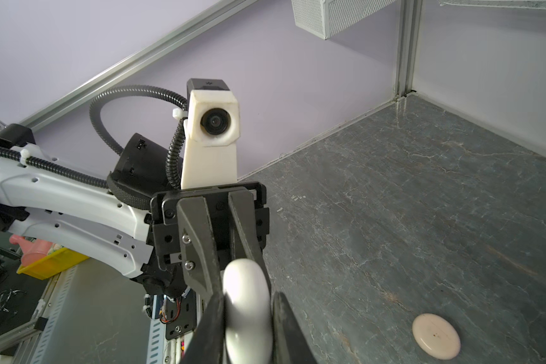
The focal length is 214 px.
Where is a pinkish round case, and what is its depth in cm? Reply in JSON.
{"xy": [436, 335], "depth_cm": 28.8}
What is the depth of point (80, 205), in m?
0.27
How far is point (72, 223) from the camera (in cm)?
29.4
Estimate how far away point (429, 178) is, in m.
0.44
